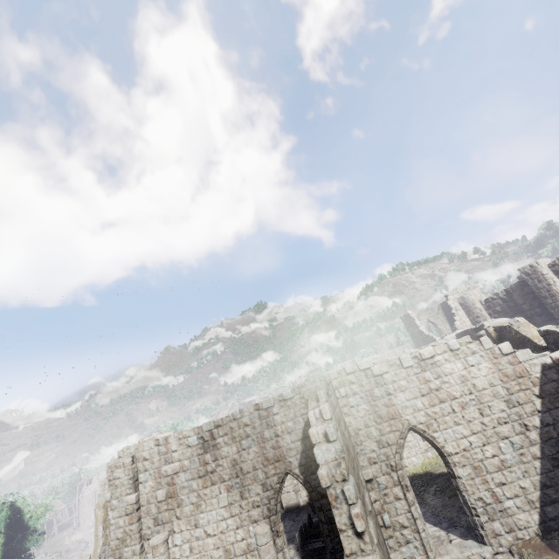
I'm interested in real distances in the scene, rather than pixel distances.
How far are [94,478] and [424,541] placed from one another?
295ft

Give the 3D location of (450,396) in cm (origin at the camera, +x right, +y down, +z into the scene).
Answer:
(664, 457, 1087)

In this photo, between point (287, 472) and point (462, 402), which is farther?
point (287, 472)

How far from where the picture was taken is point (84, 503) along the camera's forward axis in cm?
6494

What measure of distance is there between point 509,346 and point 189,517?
14.7m

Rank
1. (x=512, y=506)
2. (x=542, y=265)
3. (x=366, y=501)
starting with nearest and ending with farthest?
1. (x=366, y=501)
2. (x=512, y=506)
3. (x=542, y=265)

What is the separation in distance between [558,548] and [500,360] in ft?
18.2

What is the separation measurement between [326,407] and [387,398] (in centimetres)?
473

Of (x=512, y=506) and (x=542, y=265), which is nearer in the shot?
(x=512, y=506)

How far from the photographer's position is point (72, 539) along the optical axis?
58.5 metres

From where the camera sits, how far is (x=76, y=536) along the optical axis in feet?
193

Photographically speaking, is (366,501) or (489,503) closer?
(366,501)

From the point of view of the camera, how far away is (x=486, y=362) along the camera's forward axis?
11.0 m

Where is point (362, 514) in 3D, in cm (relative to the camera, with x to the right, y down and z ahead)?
(184, 525, 623)

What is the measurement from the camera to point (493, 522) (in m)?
9.53

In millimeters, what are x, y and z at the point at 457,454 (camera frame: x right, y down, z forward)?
(6568, 6471, 10328)

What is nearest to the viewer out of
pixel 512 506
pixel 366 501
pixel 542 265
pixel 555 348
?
pixel 366 501

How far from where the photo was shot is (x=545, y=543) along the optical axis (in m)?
8.78

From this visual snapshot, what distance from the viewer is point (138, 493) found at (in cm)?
1230

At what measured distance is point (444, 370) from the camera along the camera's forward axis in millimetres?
11250

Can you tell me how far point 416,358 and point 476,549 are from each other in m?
6.28

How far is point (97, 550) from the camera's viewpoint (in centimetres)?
1945

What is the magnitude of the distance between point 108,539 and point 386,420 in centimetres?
2321
